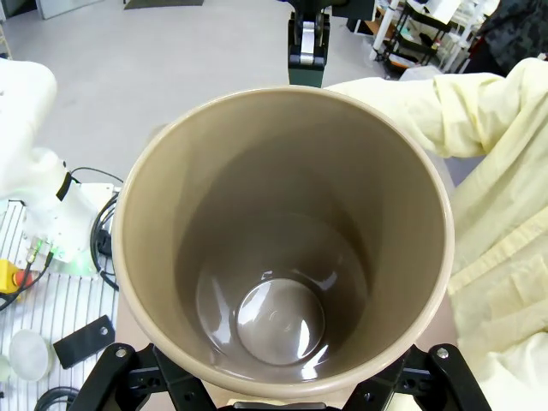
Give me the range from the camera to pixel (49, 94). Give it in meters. 0.396 m
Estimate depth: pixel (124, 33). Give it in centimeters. 226.9 cm
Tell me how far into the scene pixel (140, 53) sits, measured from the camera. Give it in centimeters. 212.0 cm
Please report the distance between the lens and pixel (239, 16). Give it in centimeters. 259.3 cm
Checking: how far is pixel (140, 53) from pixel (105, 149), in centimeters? 105.4 cm
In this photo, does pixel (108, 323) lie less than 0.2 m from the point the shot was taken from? no
